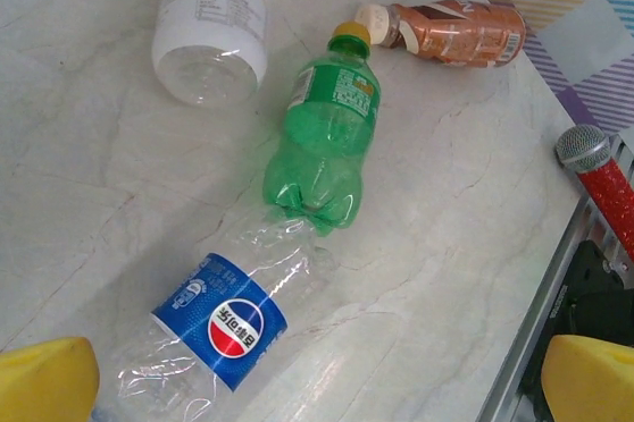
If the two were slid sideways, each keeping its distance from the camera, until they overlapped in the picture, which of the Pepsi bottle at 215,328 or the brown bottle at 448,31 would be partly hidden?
the brown bottle
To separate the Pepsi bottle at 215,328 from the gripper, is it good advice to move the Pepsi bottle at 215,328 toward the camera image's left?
yes
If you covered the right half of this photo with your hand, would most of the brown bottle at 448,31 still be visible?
no
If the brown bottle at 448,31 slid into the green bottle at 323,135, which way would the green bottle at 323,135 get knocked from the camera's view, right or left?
left
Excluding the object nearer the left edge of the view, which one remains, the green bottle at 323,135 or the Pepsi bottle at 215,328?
the green bottle
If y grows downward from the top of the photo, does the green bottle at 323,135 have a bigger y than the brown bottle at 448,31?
yes
